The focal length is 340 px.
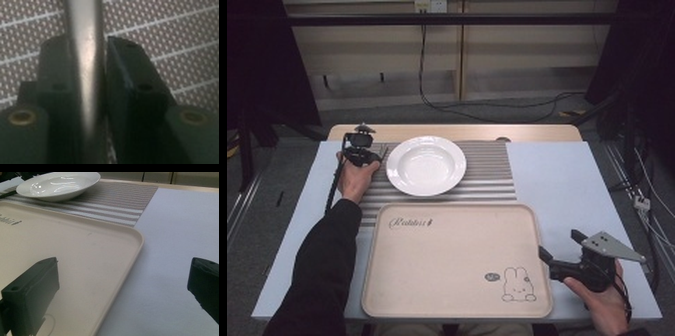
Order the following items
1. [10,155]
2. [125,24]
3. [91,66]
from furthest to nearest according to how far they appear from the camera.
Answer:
[125,24], [91,66], [10,155]

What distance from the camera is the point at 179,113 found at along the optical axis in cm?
7.6

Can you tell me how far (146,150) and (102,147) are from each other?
0.01 m

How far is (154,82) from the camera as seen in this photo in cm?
7.8

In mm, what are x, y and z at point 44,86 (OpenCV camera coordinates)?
(-15, 1, 76)

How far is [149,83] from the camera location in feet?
0.25

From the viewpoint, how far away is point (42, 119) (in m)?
0.07

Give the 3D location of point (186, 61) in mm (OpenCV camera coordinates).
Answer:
(26, -7, 122)

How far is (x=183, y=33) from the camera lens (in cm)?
12.4

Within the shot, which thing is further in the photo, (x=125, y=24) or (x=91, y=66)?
(x=125, y=24)

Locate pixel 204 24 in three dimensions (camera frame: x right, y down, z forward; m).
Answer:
(0.033, -0.021, 0.127)

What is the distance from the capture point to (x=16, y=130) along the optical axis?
2.60 inches

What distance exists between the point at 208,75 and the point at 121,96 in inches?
2.08

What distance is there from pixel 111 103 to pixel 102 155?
0.01m

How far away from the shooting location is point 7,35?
11.0 centimetres

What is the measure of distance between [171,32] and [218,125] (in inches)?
2.22

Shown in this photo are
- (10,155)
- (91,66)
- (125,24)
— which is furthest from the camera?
(125,24)

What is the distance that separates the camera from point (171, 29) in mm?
123

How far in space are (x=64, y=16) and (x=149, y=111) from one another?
0.131 ft

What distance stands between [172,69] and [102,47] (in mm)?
34

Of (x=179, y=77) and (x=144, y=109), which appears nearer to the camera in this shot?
(x=144, y=109)

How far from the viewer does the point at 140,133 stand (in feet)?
0.26

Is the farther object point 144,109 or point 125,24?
point 125,24
